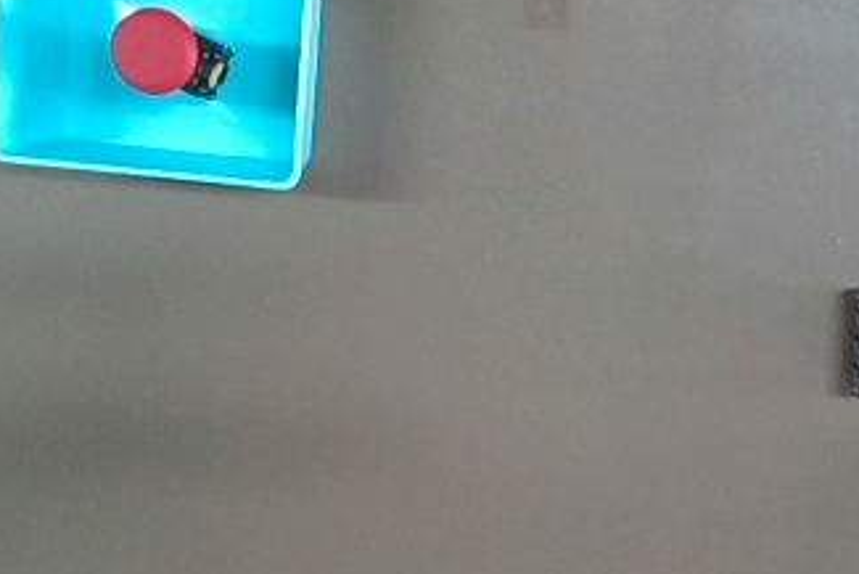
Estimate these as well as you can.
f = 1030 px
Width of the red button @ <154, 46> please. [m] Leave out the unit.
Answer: 0.037
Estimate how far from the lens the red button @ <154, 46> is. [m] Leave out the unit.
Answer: 0.443
